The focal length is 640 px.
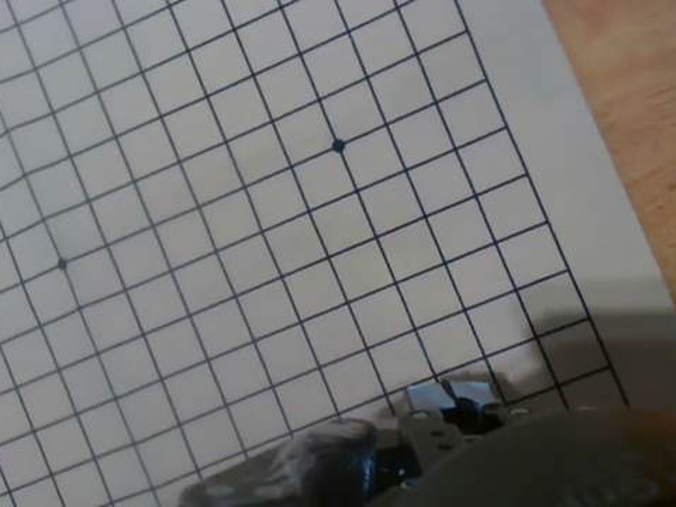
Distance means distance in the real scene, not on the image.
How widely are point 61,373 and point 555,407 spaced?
22.9 cm

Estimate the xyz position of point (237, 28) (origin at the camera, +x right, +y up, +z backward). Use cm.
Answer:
(-4.6, 10.3, -29.4)

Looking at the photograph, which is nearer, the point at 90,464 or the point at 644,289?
the point at 644,289

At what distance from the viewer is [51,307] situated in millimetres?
305

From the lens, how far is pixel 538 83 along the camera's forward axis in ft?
0.92

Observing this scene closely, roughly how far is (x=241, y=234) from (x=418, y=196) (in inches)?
3.28

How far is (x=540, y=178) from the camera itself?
0.28 m

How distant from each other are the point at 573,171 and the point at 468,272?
0.06 meters

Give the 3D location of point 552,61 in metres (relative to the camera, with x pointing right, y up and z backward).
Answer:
(0.093, 0.083, -0.278)

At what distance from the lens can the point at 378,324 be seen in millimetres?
288

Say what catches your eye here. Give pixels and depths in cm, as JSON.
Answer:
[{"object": "star point", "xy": [338, 145], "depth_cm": 29.0}]

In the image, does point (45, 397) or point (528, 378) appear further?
point (45, 397)

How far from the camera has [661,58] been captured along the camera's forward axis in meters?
0.27

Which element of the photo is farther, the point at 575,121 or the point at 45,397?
the point at 45,397

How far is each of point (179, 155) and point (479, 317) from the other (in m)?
0.16

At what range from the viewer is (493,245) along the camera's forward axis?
28.2 cm

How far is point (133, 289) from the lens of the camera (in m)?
0.30

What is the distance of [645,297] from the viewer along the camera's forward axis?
0.902ft
